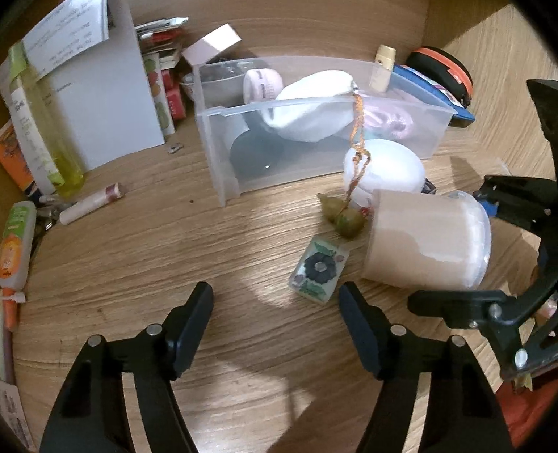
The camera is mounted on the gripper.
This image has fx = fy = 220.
What's the depth to the point at (120, 220) in millimeters?
158mm
Say the depth of the point at (308, 54). Measure in millimeters.
307mm
Taking depth into account, what's the distance between the point at (433, 264) and the point at (314, 354) in millimeters?
78mm
